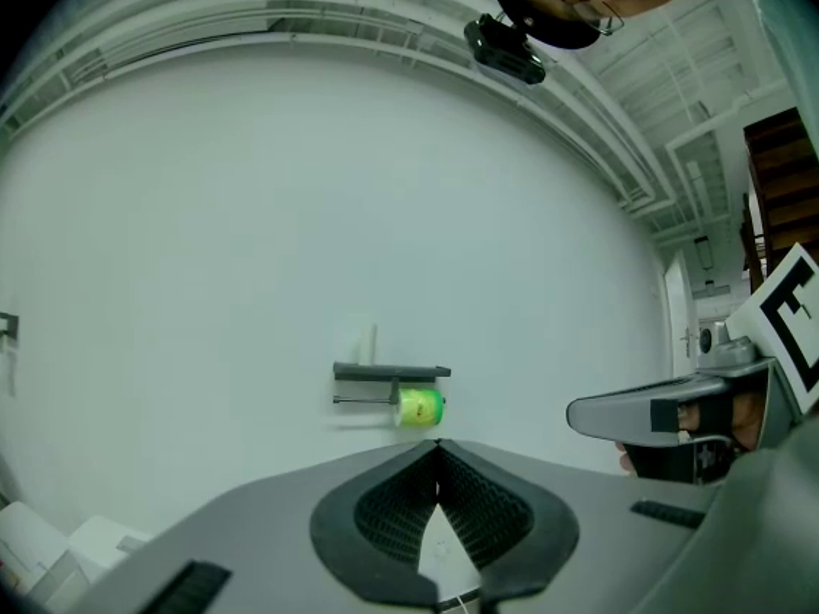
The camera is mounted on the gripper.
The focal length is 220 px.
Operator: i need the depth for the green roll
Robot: 494 millimeters
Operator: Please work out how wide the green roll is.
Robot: 113 millimeters
